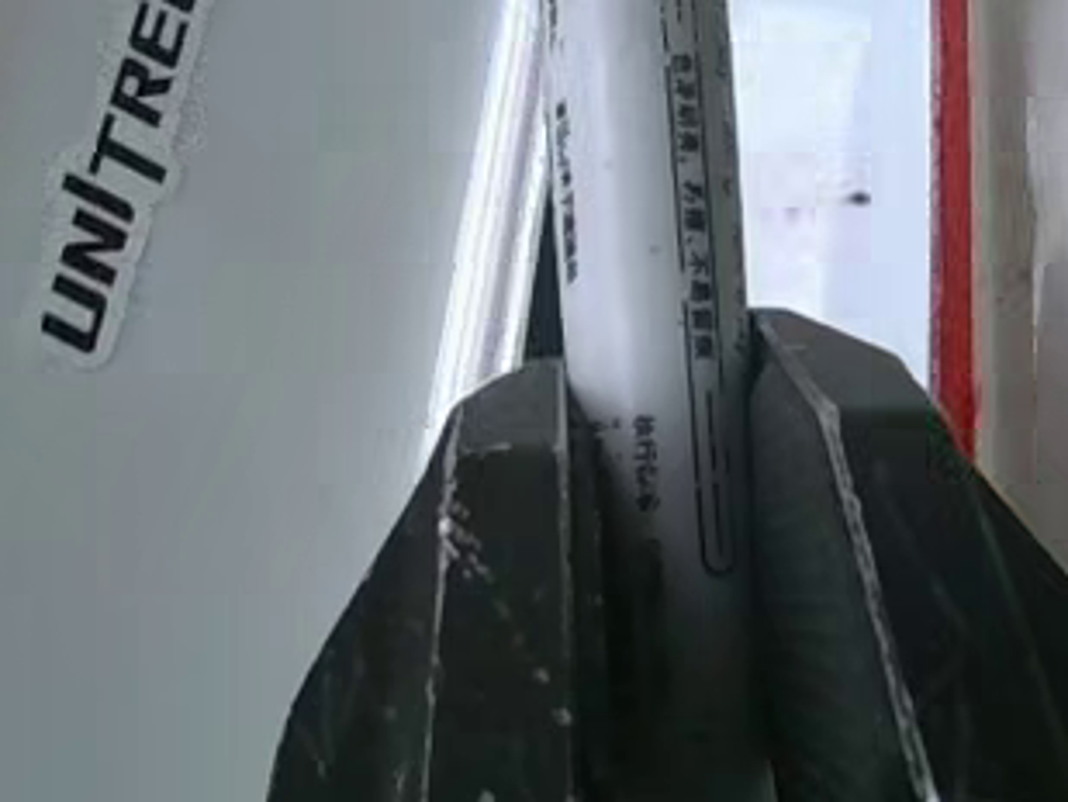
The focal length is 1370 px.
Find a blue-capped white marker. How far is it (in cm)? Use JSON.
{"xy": [634, 181], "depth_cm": 9.3}
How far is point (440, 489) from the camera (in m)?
0.075
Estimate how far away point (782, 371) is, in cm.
8.6
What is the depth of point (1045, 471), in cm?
15.4
